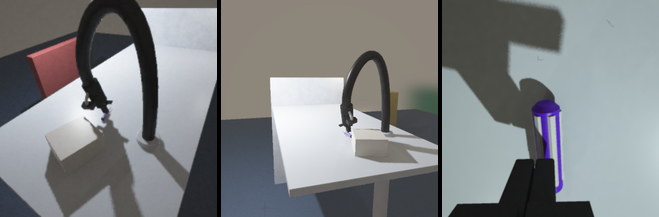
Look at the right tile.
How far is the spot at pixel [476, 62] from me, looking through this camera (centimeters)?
Approximately 11.2 centimeters
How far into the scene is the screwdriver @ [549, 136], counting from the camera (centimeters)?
Approximately 10.0 centimeters
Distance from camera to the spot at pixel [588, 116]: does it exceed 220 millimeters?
No
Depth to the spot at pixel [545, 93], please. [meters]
Approximately 0.108 meters
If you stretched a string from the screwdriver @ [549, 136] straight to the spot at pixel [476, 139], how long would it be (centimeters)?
Approximately 7.2 centimeters
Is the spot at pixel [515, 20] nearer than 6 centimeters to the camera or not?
No
